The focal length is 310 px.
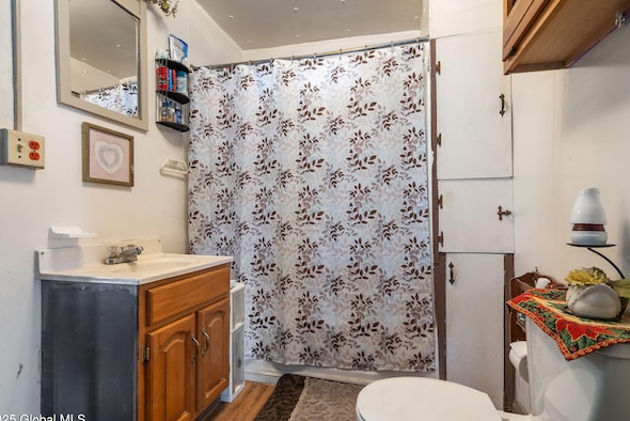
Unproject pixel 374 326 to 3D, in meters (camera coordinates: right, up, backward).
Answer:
(0.35, -0.68, -1.83)

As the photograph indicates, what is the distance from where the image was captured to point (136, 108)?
1730 mm

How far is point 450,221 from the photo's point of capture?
1.64 m

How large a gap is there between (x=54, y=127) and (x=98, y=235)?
504 mm

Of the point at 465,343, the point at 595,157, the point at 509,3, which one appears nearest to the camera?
the point at 595,157

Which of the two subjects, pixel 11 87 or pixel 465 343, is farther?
pixel 465 343

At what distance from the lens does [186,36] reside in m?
2.12

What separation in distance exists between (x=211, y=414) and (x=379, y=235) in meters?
1.33

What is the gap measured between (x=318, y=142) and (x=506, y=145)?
3.25ft

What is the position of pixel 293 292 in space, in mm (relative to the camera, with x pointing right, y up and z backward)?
(-133, -500, -1918)

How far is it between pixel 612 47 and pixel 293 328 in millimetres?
1847

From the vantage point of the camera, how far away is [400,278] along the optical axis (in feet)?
5.82

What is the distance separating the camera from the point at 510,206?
1562mm

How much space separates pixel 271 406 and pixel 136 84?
1919 mm

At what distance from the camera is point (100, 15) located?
153cm

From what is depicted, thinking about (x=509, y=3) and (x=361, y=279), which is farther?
(x=361, y=279)

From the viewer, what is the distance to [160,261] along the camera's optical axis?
1.69 m

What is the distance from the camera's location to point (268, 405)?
5.76ft

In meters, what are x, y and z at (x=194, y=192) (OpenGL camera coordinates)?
(-0.80, 0.12, -2.10)

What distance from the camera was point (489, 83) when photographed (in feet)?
5.19

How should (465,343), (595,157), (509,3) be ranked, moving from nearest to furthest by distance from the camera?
1. (595,157)
2. (509,3)
3. (465,343)

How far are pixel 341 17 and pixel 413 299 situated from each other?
210 cm

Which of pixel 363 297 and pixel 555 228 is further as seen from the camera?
pixel 363 297
